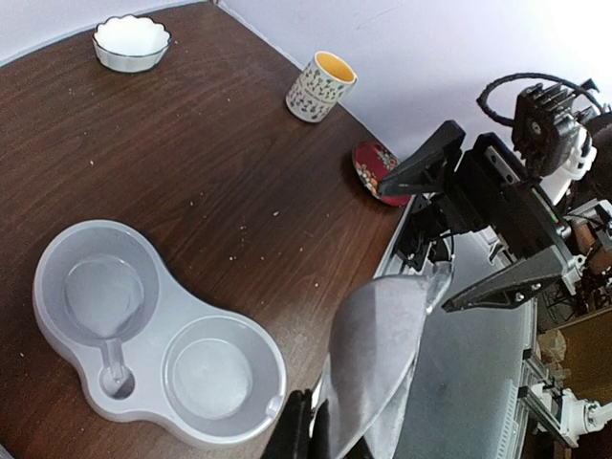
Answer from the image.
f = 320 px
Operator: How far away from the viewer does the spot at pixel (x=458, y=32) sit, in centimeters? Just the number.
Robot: 52.7
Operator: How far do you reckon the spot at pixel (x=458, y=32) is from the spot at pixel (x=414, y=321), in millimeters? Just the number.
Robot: 684
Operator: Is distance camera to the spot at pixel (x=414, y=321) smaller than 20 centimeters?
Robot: Yes
